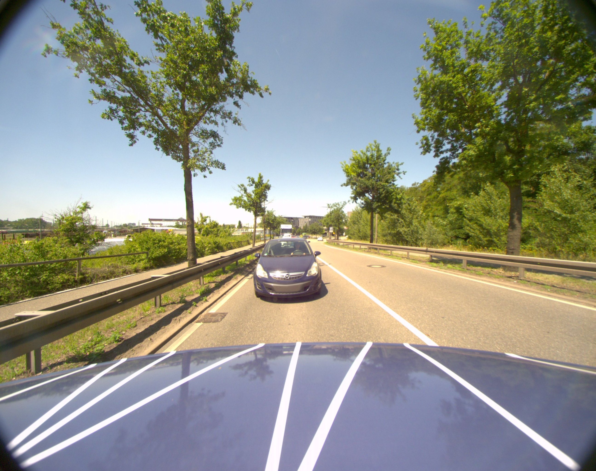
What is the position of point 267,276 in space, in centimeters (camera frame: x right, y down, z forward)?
(-70, 87, 472)

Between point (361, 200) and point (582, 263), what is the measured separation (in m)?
13.9

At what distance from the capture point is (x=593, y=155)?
15799 millimetres

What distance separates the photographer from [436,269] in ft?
28.4

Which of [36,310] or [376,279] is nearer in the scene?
[36,310]

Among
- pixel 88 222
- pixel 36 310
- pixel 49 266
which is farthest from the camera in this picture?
pixel 88 222

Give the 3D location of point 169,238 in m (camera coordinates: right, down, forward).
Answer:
(-7.28, 0.02, 11.72)

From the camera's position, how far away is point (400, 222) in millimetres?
23869

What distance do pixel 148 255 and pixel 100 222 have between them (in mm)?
6406

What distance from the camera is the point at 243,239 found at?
32952mm

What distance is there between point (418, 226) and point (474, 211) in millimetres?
5438

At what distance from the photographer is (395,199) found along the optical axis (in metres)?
17.2

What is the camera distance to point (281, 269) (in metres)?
4.98

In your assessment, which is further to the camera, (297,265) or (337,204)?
(337,204)

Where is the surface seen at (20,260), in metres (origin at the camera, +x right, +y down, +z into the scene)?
(-7.07, 0.59, 5.31)

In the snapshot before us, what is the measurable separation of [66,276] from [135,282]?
171cm

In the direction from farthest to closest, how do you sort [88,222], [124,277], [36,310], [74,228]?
1. [88,222]
2. [74,228]
3. [124,277]
4. [36,310]

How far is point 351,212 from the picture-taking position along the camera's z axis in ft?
134

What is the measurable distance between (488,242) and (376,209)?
931 cm

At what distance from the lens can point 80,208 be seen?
1245 cm

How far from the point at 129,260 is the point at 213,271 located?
525 centimetres

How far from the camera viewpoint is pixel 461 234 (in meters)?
21.9

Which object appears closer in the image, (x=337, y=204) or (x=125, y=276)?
(x=125, y=276)
